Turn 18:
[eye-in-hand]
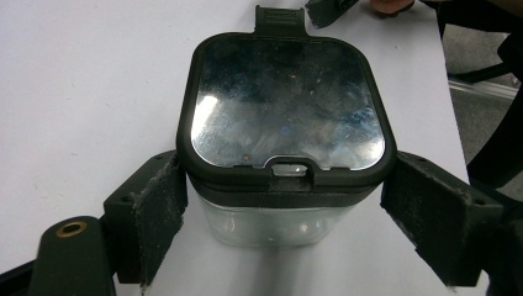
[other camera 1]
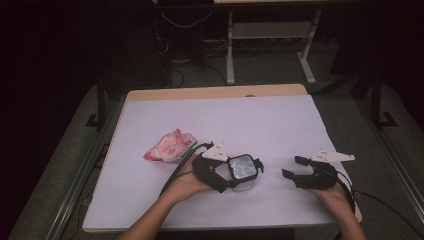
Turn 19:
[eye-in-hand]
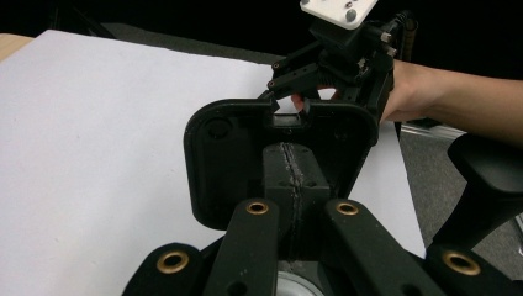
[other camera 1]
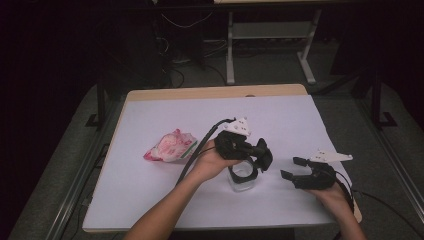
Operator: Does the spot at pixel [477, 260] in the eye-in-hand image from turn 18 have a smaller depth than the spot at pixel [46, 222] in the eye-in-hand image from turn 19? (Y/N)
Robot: Y
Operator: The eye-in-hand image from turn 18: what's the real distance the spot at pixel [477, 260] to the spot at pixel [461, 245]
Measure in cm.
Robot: about 0.6 centimeters
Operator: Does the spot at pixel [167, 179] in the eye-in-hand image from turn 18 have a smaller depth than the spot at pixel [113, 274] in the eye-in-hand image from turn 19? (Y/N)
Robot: Y
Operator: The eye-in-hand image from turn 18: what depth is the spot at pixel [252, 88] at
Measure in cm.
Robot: about 8.4 centimeters
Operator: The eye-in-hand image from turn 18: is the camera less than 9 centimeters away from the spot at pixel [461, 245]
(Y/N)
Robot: Y
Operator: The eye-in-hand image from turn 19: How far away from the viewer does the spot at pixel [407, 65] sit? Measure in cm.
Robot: about 24.2 centimeters
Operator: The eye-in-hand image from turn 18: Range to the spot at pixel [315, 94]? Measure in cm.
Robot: about 8.4 centimeters
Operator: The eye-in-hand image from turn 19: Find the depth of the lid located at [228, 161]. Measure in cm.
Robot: about 9.2 centimeters
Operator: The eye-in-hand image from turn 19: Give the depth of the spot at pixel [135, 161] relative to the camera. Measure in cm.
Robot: about 26.1 centimeters
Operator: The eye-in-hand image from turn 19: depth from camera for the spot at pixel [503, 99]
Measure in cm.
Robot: about 26.9 centimeters
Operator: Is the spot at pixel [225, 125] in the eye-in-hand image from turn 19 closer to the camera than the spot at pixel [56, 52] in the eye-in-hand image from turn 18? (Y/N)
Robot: Y
